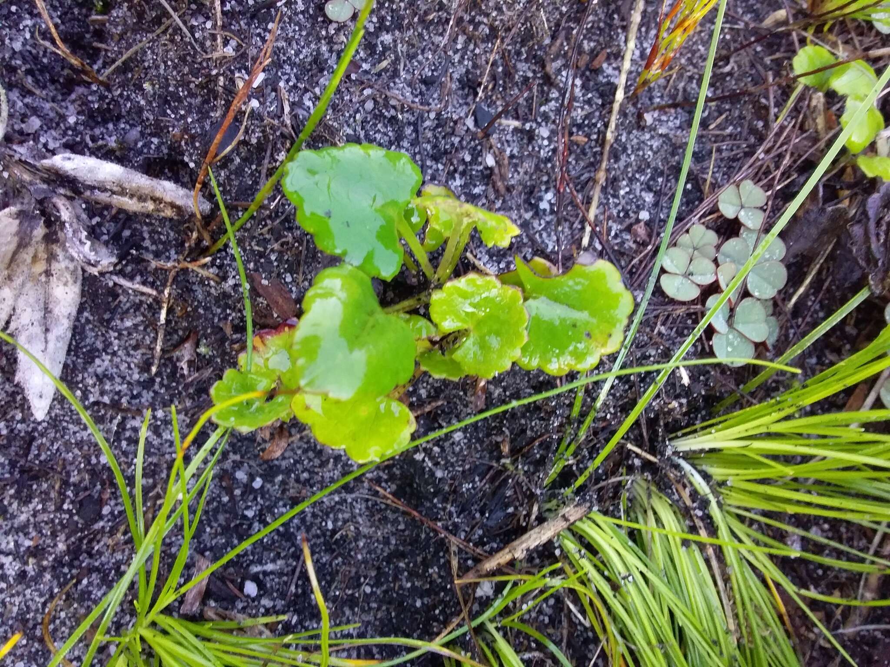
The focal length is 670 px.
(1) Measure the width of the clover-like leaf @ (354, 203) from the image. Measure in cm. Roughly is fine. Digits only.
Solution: 3
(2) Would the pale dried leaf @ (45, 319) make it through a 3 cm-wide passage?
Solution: Yes.
